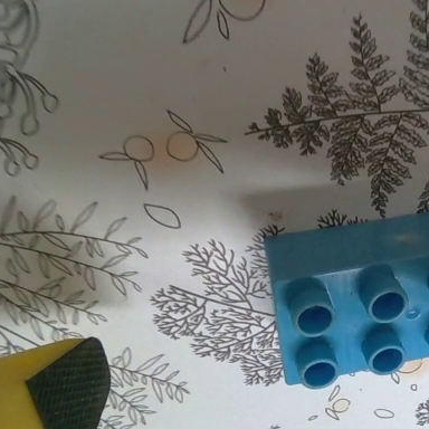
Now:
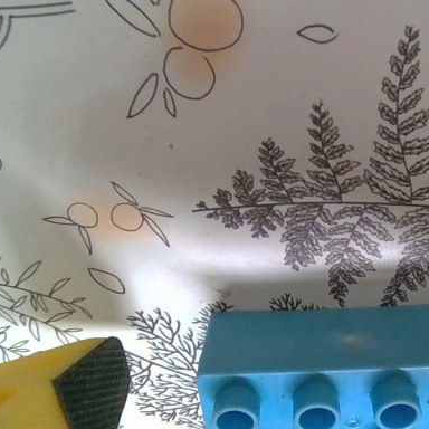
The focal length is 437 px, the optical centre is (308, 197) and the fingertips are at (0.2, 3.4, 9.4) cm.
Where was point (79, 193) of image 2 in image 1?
[136, 126]
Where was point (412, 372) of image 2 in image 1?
out of view
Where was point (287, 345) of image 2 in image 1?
[347, 249]
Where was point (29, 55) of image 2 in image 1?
out of view
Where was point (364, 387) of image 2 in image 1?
[422, 277]
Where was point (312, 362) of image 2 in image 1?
[374, 258]
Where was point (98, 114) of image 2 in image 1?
[155, 41]
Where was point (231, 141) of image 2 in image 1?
[281, 59]
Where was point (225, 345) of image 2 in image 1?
[288, 257]
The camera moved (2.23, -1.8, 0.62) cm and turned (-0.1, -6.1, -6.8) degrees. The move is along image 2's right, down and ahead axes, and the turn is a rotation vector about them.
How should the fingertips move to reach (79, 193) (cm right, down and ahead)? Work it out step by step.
Same point in image 1: (136, 126)
Lens distortion: small
Without the rotation = (136, 126) rotated by (0.1, 6.1, 6.8) degrees = (197, 111)
Disparity in x = 197 - 79 = 118 px
Pixels from centre = 197 - 308 = -111 px
Depth = (focal length · move right - pixels from centre · move ahead) / disparity = (437 · 2.23 - (-111) · 0.62) / 118 = (974.51 - (-68.82)) / 118 = 1043.33 / 118 = 8.8 cm
Right of the camera = (x - centre x) · depth / focal length = (79 - 308) · 8.8 / 437 = -4.6 cm
Down from the camera = (y - centre y) · depth / focal length = (193 - 197) · 8.8 / 437 = -0.1 cm
From the fingertips = (right, down, depth) - fingertips = (-4.6, -0.1, 8.8) - (0.2, 3.4, 9.4) = (-4.8, -3.5, -0.6) cm
Between the fingers? no
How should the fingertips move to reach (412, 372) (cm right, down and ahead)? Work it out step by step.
Same point in image 1: out of view, so can't triangulate
Depth ≈ 8.8 cm
Right of the camera = (x - centre x) · depth / focal length = (412 - 308) · 8.8 / 437 = 2.1 cm
Down from the camera = (y - centre y) · depth / focal length = (372 - 197) · 8.8 / 437 = 3.5 cm
From the fingertips = (right, down, depth) - fingertips = (2.1, 3.5, 8.8) - (0.2, 3.4, 9.4) = (1.9, 0.1, -0.6) cm
Between the fingers? yes
